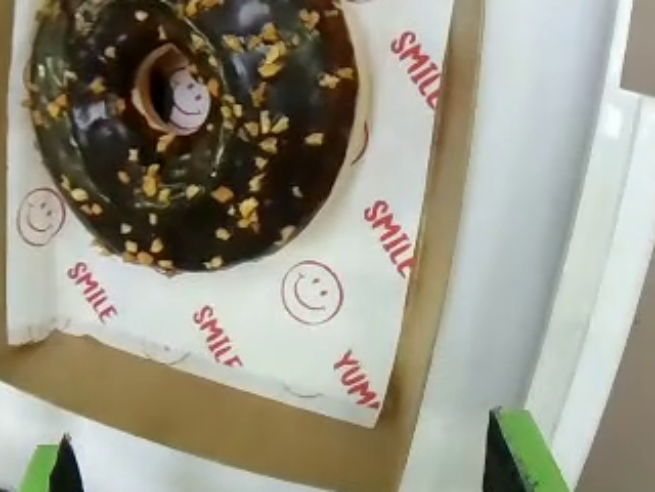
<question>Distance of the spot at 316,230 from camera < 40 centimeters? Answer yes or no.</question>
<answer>yes</answer>
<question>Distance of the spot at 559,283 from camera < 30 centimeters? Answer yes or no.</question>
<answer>yes</answer>
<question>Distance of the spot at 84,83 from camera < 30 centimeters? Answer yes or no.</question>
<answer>yes</answer>
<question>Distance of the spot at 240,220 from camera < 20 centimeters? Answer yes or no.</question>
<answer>yes</answer>
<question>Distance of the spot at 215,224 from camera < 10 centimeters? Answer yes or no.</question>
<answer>no</answer>
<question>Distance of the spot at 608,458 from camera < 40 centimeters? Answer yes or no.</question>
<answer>yes</answer>
